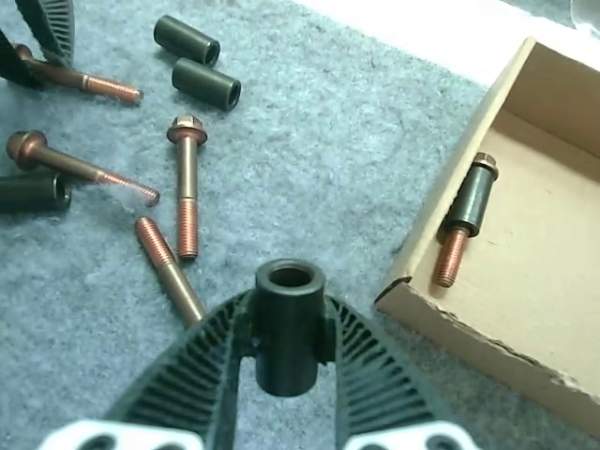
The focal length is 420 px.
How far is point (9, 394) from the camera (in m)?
0.18
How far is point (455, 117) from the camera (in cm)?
25.4
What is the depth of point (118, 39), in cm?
25.3
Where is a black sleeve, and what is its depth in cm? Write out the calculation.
Pixel: (288, 329)
Endpoints: (288, 259), (288, 396)
Size in pixels = 396 - 259 = 137 px
True size ≈ 3.8 cm
Distance = focal length · true size / size in pixels = 420 · 3.8 / 137 = 11.6 cm
